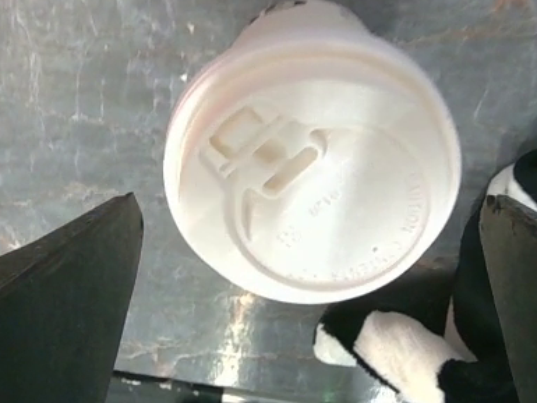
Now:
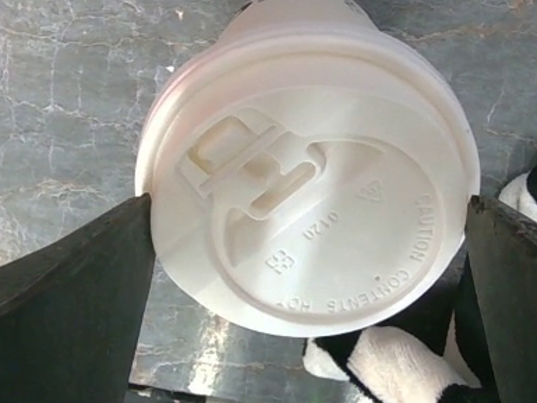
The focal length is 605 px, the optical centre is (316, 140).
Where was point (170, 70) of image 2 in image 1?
[184, 78]
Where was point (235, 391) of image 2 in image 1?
[250, 381]
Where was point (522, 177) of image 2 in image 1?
[509, 168]
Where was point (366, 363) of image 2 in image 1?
[371, 345]
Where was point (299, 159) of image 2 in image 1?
[303, 144]
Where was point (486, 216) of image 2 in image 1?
on the gripper
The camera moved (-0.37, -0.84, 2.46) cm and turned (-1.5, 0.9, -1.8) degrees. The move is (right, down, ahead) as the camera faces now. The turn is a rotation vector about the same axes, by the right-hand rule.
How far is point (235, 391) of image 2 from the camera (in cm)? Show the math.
Same point in image 1: (250, 381)
Lens distortion: small
Corrected for the turn = (250, 381) rotated by (1.5, -0.9, 1.8) degrees = (234, 361)
Disparity in y = 361 - 391 = -30 px
Pixels from centre = 361 - 140 = 221 px
Depth = (focal length * move down - pixels from centre * move ahead) / disparity = (605 * (-0.84) - 221 * 2.46) / (-30) = (-508.2 - 543.66) / (-30) = -1051.86 / (-30) = 35.1 cm
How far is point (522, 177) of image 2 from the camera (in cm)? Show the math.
Same point in image 1: (509, 168)
Lens distortion: small
Corrected for the turn = (509, 168) rotated by (1.5, -0.9, 1.8) degrees = (498, 158)
Disparity in x = 498 - 522 = -24 px
Pixels from centre = 498 - 316 = 182 px
Depth = (focal length * move right - pixels from centre * move ahead) / disparity = (605 * (-0.37) - 182 * 2.46) / (-24) = (-223.85 - 447.72) / (-24) = -671.57 / (-24) = 28.0 cm
